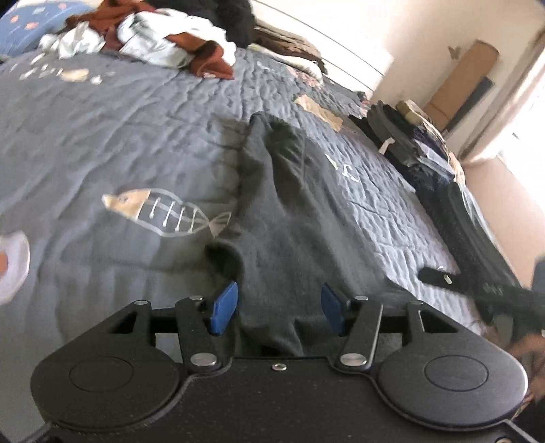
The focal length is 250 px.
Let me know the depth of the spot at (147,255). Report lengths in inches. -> Maybe 7.3in.
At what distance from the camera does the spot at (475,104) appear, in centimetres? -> Close to 134.5cm.
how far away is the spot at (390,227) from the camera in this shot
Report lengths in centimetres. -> Depth: 47.0cm.
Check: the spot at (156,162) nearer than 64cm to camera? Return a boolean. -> True
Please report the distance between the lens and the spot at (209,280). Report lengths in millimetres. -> Its depth is about 204mm.
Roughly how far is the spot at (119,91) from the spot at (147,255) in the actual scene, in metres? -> Straight line: 0.301m.
